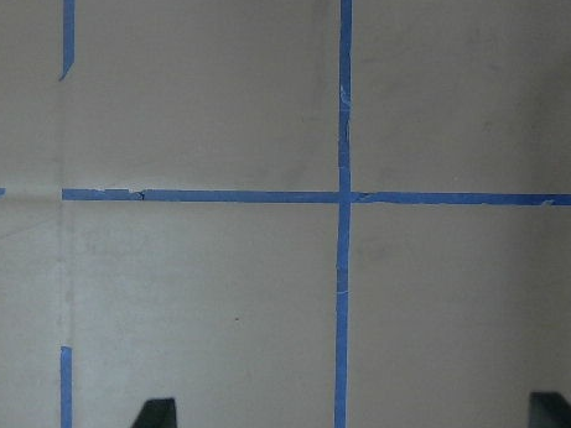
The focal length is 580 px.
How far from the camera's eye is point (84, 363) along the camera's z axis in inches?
20.72

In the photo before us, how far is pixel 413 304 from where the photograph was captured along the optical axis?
508 mm

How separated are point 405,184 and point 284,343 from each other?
177mm

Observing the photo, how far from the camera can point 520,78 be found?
1.612ft

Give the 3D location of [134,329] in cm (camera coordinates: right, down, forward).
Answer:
(-13.5, 10.3, 52.2)

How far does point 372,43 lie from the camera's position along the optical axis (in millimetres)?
496

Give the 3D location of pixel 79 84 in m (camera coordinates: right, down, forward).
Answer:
(-0.180, -0.114, 0.511)

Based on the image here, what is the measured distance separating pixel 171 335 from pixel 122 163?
15.9cm

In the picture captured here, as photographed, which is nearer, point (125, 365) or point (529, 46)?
point (529, 46)

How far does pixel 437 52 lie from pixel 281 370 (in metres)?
0.31

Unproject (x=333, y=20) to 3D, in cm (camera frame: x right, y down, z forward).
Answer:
(4.2, -16.8, 49.6)

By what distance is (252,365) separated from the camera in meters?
0.52

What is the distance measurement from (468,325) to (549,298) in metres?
0.07

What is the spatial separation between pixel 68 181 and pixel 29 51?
0.390 ft

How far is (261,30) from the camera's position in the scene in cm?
50.0

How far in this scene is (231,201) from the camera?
511 mm

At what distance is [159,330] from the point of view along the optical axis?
0.52 metres

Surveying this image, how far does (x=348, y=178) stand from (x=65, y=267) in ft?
0.87

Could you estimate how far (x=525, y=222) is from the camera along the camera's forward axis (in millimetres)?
499
